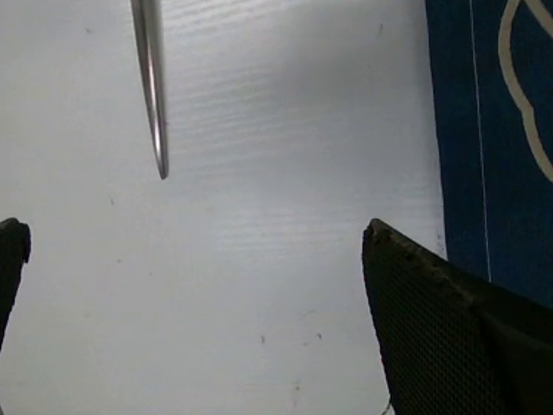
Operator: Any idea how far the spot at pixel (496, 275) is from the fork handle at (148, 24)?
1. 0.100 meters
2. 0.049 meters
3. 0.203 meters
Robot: 3. 0.203 meters
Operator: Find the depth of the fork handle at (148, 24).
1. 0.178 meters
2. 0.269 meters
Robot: 2. 0.269 meters
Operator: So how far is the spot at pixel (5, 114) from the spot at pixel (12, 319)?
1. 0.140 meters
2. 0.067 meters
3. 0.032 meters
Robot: 1. 0.140 meters
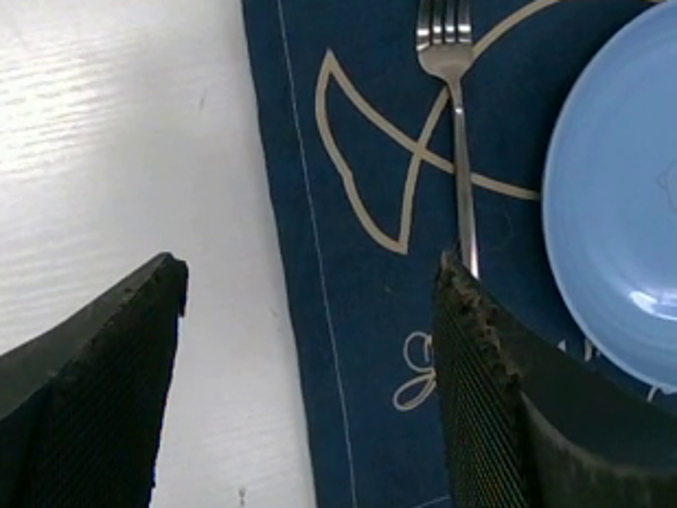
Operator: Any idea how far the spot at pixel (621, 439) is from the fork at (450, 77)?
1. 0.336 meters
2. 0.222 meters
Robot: 1. 0.336 meters
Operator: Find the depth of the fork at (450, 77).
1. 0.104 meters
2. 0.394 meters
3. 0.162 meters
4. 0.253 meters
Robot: 2. 0.394 meters
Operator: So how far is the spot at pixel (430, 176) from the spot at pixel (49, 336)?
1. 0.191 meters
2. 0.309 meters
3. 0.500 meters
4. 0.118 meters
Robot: 2. 0.309 meters
